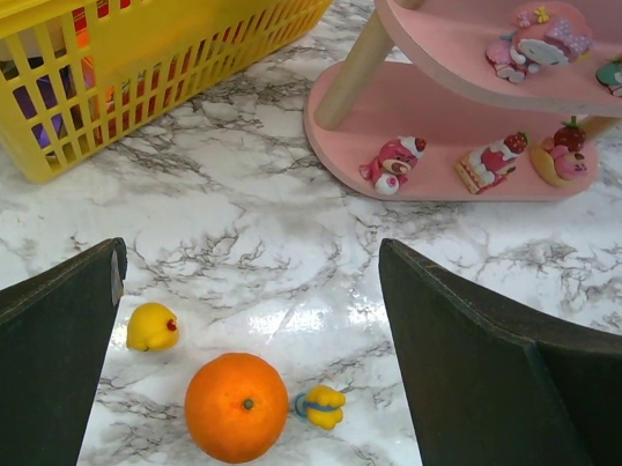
The left/right gap between the gripper fingers and the yellow toy at (153, 324) measures 7.9 cm to the left.
The arm's lateral step to align the jaws with the orange ball at (237, 402) is 1.6 cm to the left.
Measured along the approach axis, the fingertips are short of the orange ball at (237, 402) by 0.7 cm.
